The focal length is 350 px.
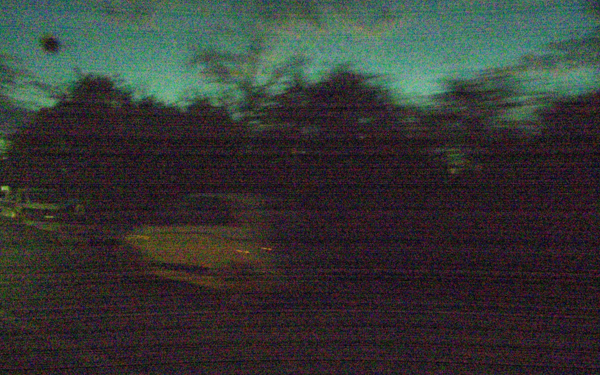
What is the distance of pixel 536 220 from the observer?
6983 millimetres

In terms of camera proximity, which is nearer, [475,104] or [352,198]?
[475,104]

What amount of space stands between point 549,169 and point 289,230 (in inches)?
197

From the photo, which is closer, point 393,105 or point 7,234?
point 393,105

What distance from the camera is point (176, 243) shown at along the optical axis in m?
5.48

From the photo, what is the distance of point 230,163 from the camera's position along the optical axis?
37.1 ft

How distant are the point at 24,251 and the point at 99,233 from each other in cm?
172

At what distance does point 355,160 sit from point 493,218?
11.6 feet

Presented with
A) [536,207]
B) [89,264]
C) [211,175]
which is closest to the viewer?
[536,207]

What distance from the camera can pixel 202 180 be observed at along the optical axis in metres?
14.1

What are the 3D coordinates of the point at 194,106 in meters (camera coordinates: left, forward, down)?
(3.55, 12.23, -2.64)

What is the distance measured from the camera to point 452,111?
9444 mm

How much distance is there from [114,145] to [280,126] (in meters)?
7.44

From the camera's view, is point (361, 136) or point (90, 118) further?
point (90, 118)

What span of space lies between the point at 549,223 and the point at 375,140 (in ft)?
13.3

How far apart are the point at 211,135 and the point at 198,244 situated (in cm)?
588

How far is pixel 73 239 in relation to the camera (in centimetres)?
1089

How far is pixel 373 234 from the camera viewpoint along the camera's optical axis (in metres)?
10.2

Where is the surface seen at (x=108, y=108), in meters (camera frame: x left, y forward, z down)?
(8.61, 16.53, -3.44)

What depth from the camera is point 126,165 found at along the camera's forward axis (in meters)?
16.1

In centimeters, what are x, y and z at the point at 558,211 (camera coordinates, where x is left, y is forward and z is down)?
(-509, 673, 46)

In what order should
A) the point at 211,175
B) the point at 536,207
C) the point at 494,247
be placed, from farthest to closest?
the point at 211,175 > the point at 494,247 > the point at 536,207

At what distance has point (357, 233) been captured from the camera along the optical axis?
33.2ft
